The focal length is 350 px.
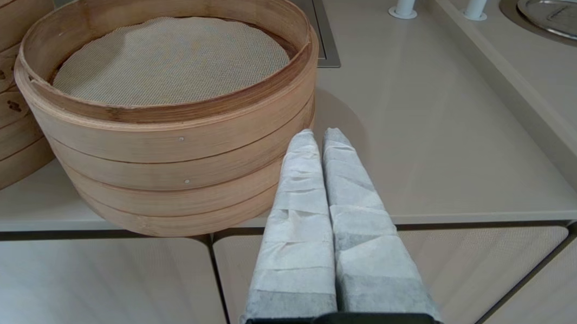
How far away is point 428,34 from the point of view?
656 mm

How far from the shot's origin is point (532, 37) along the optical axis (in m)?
0.671

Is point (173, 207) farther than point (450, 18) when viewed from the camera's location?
No

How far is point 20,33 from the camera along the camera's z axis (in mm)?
336

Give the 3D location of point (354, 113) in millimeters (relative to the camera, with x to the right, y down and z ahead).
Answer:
(92, -69, 499)

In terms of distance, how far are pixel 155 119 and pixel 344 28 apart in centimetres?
51.7

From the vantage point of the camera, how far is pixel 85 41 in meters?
0.402

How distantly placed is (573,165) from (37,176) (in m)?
0.614

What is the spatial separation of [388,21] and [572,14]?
428mm

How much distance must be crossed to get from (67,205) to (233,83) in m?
0.217

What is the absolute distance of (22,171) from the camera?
386 mm

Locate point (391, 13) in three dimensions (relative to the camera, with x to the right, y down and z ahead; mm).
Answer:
(212, -307, 717)

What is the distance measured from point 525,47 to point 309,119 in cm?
53.4

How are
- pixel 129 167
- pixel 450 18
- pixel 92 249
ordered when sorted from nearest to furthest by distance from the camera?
pixel 129 167
pixel 92 249
pixel 450 18

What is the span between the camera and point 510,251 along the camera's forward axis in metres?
0.429

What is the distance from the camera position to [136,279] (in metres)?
0.424

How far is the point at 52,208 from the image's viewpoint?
0.367 meters

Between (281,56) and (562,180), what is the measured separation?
36.6 cm

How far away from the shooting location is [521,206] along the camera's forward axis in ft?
1.292

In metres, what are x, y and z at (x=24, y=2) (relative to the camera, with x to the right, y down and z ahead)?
(-0.254, -0.153, 0.331)

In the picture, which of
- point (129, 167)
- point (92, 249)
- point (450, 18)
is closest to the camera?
point (129, 167)

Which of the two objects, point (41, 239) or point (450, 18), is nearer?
point (41, 239)
